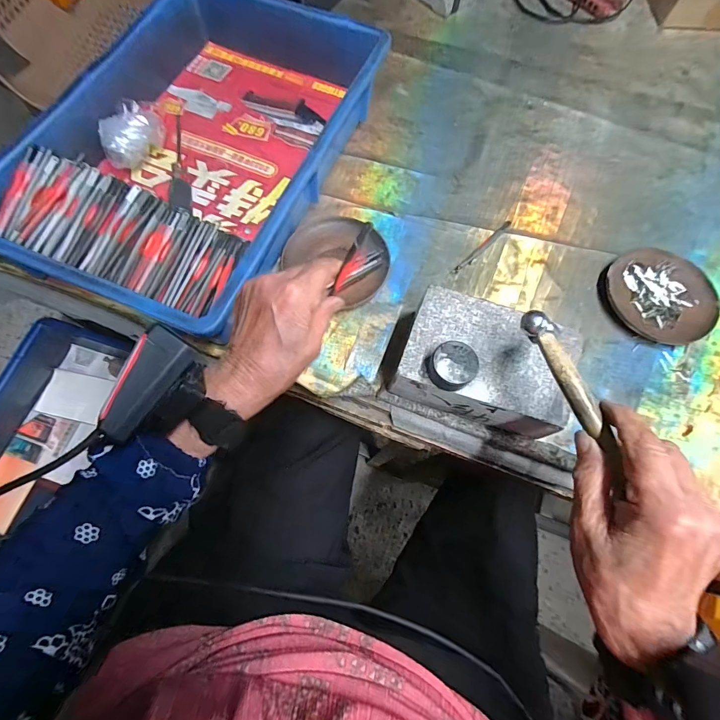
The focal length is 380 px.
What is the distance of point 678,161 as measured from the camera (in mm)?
512

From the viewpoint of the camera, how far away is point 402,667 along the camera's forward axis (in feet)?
0.97

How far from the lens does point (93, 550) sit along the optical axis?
225mm

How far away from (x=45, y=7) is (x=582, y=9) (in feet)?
3.13

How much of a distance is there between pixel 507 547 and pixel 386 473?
44.9 cm

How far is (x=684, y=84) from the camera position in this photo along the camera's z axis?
1.823 ft

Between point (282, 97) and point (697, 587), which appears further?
point (282, 97)

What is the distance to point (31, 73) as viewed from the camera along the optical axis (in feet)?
2.33

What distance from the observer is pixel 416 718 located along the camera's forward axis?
24.2cm

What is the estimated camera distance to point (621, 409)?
0.778 feet

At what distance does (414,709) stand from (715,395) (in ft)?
1.35

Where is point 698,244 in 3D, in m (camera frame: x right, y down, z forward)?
(0.408, -0.139, 0.464)

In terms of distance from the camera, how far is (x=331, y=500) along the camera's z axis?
41.1 cm

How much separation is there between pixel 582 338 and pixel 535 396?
14.3cm

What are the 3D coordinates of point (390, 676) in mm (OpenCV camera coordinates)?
(21, 224, 265)

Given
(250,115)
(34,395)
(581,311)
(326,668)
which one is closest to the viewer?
(326,668)

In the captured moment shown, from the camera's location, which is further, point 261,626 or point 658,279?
point 658,279

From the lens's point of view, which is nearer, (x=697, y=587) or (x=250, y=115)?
(x=697, y=587)

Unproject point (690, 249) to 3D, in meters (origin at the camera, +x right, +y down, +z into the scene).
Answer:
(0.395, -0.132, 0.459)

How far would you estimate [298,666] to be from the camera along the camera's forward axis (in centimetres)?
25.8

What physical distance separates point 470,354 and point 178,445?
0.23 m

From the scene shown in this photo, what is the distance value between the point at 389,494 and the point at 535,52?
2.765 feet

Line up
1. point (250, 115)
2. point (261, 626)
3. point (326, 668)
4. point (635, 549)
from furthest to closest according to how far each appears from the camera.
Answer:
point (250, 115)
point (261, 626)
point (326, 668)
point (635, 549)
